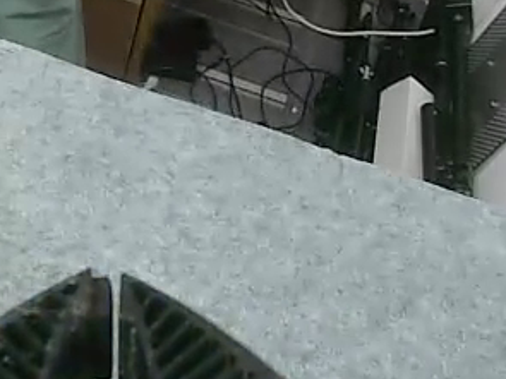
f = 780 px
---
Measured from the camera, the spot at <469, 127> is 1186 mm away.
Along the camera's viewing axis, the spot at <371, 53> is 1424 mm out.
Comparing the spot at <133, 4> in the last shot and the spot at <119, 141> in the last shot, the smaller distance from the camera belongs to the spot at <119, 141> in the last shot.
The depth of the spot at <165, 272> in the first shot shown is 407 mm.
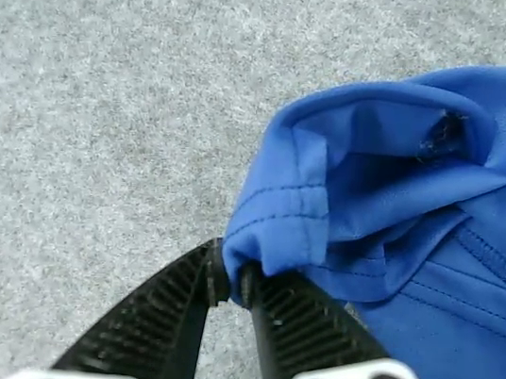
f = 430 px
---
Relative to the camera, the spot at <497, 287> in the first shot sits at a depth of 462 mm.
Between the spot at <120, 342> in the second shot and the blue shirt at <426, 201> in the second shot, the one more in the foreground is the spot at <120, 342> in the second shot.
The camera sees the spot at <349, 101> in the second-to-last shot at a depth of 1362 mm.
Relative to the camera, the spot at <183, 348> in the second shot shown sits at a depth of 94 mm.
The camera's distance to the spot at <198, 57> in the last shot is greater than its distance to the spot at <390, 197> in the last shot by 54 mm.
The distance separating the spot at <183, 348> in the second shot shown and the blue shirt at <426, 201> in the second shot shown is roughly 105 mm.
